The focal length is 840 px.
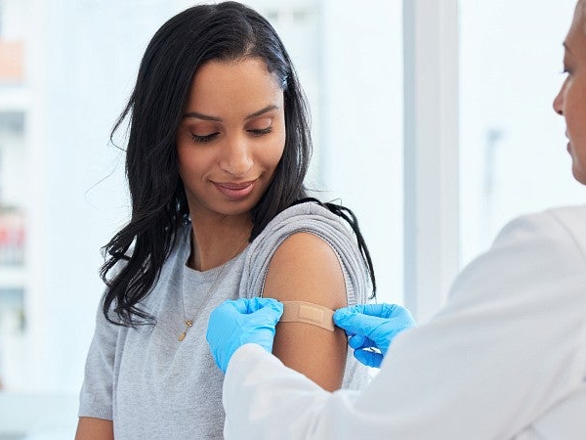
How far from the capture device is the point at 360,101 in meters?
2.28

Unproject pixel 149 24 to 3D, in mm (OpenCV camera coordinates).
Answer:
(-406, -554, 2407)

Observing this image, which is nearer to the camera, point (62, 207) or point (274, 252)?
point (274, 252)

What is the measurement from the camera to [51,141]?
249cm

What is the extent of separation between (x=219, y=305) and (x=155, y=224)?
28 centimetres

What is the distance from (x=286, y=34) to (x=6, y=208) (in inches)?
39.9

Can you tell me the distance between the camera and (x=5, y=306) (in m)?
2.62

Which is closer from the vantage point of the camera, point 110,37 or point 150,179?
point 150,179

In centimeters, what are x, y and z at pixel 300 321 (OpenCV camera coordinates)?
(1, 15, 126)

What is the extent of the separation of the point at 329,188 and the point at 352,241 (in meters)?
0.94

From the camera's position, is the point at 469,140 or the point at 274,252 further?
the point at 469,140

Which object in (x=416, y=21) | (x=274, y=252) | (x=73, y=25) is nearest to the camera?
(x=274, y=252)

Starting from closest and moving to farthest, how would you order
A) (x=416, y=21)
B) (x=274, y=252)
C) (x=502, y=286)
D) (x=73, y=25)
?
1. (x=502, y=286)
2. (x=274, y=252)
3. (x=416, y=21)
4. (x=73, y=25)

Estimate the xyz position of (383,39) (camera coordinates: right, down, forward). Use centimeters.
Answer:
(24, -49, 228)

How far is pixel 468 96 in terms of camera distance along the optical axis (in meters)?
2.28

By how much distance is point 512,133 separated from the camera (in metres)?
2.27

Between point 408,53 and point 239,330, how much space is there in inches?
45.5

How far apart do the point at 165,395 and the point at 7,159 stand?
4.90 ft

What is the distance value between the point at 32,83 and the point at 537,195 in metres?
1.51

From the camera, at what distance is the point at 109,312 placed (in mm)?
1602

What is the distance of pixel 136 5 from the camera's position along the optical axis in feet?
7.91

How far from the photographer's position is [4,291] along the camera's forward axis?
2615 mm

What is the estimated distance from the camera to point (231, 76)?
134 cm
